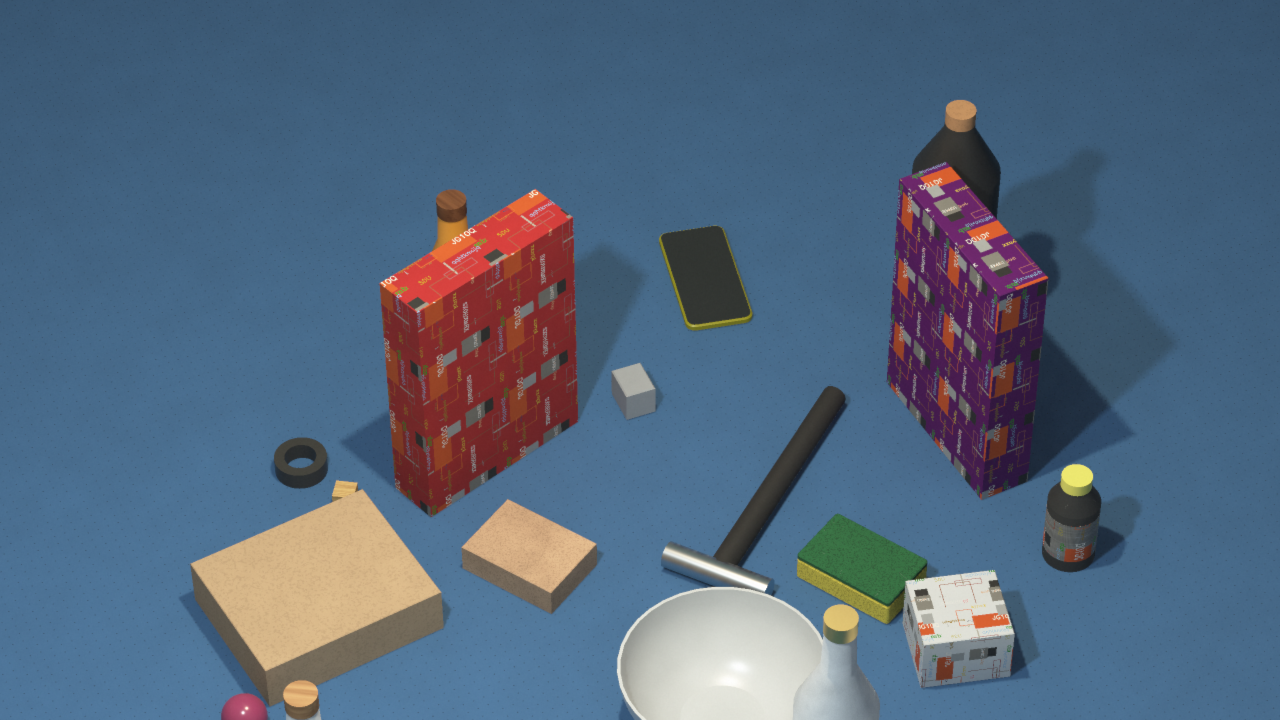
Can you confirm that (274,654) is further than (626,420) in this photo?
No

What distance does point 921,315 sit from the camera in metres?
3.538

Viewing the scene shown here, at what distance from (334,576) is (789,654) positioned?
0.442m

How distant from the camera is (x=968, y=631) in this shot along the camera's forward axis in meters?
3.351

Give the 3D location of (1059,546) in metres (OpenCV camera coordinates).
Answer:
(0.407, 0.181, 3.467)

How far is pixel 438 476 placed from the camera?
3.514m

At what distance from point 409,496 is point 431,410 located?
0.144 m

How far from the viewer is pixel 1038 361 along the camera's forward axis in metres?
3.453

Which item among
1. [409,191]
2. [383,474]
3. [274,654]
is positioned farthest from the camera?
[409,191]

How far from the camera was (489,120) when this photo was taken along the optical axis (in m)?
3.971

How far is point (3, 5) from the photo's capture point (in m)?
4.118

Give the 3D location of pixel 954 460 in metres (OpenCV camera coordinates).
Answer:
(0.315, 0.101, 3.584)

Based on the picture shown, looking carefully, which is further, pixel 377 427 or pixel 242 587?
pixel 377 427

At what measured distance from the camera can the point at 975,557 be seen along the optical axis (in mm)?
3503

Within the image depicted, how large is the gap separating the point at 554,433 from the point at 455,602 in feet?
0.788

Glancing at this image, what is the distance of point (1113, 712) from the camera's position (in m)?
3.362

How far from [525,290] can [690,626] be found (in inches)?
14.26
